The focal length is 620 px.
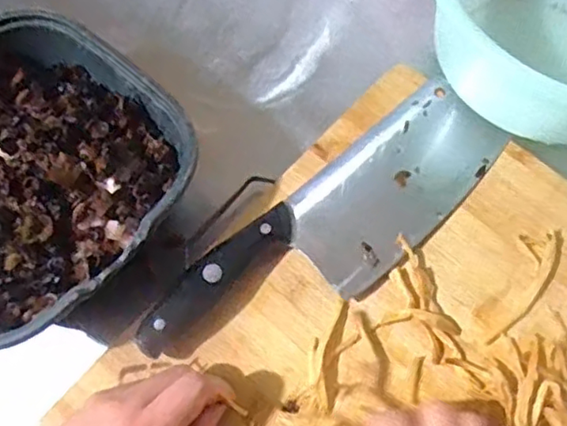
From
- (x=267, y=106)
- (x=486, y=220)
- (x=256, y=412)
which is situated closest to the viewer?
(x=256, y=412)

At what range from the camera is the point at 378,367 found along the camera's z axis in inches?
15.54

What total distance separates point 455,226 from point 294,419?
17.0 centimetres

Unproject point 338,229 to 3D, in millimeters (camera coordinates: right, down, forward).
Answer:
(38, 11, 421)

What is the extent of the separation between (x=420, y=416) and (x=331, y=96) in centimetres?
26.3

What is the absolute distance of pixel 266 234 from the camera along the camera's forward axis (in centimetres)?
41.3

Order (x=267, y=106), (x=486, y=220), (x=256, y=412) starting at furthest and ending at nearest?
(x=267, y=106), (x=486, y=220), (x=256, y=412)

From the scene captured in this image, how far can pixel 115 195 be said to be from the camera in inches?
16.54

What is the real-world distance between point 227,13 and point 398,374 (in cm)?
33.6

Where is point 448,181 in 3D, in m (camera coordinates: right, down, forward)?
(0.118, -0.022, 0.439)

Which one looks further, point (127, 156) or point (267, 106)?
point (267, 106)

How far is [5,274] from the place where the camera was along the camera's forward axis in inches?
16.26

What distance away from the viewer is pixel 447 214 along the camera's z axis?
1.417ft

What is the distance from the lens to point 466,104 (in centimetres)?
45.8

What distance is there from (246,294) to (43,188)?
0.495 feet

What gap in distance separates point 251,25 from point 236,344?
10.91 inches

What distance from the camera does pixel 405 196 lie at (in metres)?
0.432

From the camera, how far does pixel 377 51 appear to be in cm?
51.7

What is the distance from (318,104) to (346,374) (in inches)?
8.64

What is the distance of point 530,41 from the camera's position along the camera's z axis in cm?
50.3

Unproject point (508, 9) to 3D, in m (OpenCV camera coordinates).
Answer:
(0.188, -0.169, 0.512)

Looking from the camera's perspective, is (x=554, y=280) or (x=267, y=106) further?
(x=267, y=106)

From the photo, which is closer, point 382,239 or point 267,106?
point 382,239
